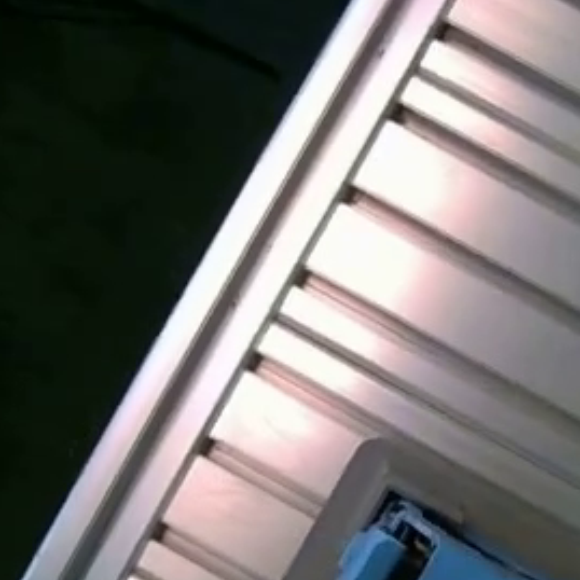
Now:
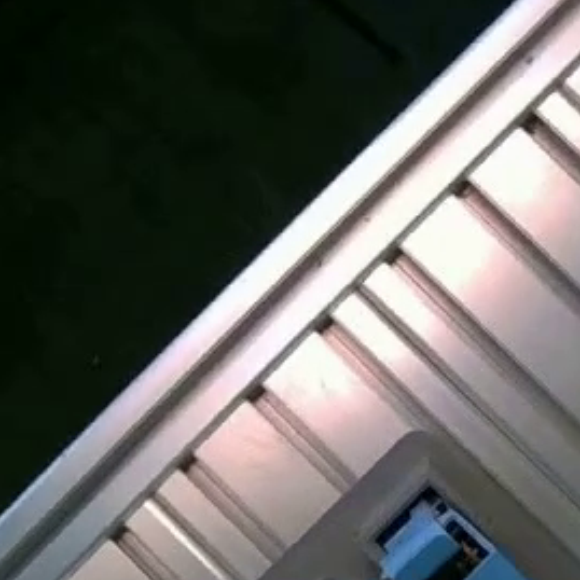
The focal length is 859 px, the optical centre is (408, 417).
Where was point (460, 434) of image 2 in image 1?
[416, 433]
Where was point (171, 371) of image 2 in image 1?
[120, 447]
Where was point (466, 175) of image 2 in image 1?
[351, 180]
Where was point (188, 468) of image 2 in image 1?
[162, 536]
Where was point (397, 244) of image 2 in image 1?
[302, 265]
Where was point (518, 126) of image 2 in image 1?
[387, 119]
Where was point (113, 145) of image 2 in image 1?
[30, 236]
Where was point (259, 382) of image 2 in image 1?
[207, 434]
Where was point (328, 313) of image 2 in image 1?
[254, 349]
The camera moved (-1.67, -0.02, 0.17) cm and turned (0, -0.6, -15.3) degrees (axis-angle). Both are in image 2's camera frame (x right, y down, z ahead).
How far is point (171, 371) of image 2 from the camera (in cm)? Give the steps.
Same point in image 1: (120, 447)
Lens distortion: small
With the camera's turn undone = (120, 447) rotated by (0, 0.6, 15.3) degrees = (132, 371)
Disparity in x = 132 - 171 = -39 px
Pixels from centre = 132 - 408 = -276 px
Depth = (focal length * move right - pixels from centre * move ahead) / disparity = (859 * (-1.67) - (-276) * 0.17) / (-39) = (-1434.53 - (-46.92)) / (-39) = -1387.61 / (-39) = 35.6 cm
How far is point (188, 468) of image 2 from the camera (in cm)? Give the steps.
Same point in image 1: (162, 536)
Lens distortion: small
With the camera's turn undone = (162, 536) rotated by (0, 0.6, 15.3) degrees = (149, 468)
Disparity in x = 149 - 188 = -39 px
Pixels from centre = 149 - 408 = -259 px
Depth = (focal length * move right - pixels from centre * move ahead) / disparity = (859 * (-1.67) - (-259) * 0.17) / (-39) = (-1434.53 - (-44.03)) / (-39) = -1390.5 / (-39) = 35.7 cm
